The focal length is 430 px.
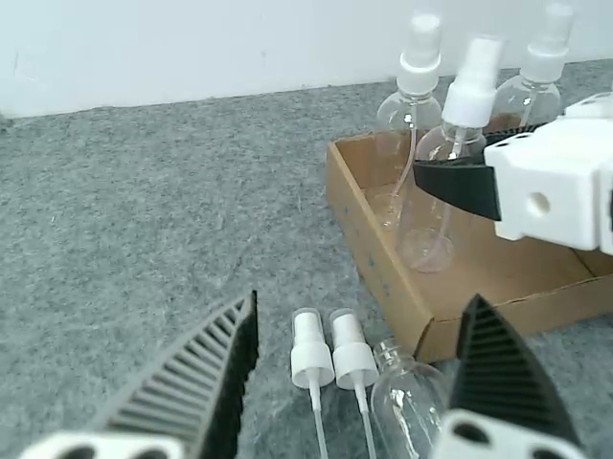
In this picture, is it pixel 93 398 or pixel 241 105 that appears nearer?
pixel 93 398

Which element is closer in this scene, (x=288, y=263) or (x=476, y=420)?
(x=476, y=420)

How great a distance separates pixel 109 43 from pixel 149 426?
40.3 centimetres

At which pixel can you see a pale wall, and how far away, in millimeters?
(192, 43), 400 millimeters

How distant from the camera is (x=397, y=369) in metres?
0.220

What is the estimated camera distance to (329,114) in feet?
1.176

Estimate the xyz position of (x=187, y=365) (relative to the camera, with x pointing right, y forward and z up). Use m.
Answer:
(-0.025, 0.093, -0.029)

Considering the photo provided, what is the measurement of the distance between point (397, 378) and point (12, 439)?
19.0cm

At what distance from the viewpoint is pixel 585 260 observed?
264 millimetres

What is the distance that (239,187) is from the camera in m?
0.305

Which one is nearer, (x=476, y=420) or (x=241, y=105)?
(x=476, y=420)

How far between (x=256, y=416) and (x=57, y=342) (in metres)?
0.118

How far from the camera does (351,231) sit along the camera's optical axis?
0.864 feet

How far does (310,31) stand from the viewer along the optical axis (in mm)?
409

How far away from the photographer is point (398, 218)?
0.940 ft

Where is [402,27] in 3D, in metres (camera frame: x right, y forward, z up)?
(0.094, 0.419, 0.199)

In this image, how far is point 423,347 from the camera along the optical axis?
0.681 feet

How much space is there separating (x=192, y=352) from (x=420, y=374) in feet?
0.507
